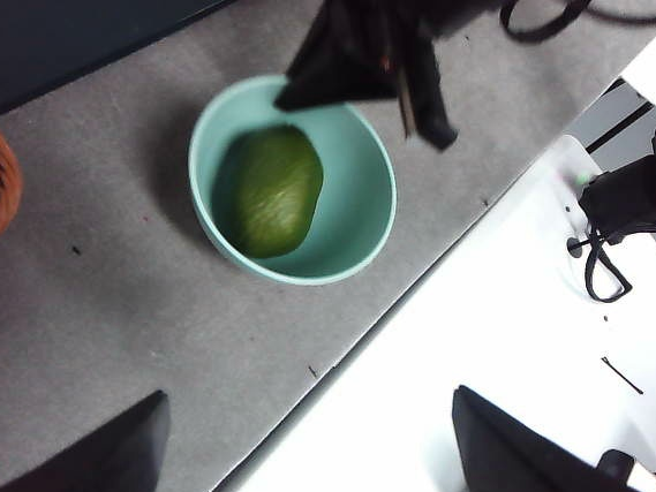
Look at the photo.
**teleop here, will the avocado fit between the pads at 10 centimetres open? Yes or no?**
Yes.

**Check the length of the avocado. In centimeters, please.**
7.9 centimetres.

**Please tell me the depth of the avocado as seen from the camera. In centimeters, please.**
29.7 centimetres.

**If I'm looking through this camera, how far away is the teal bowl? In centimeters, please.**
32.5 centimetres.

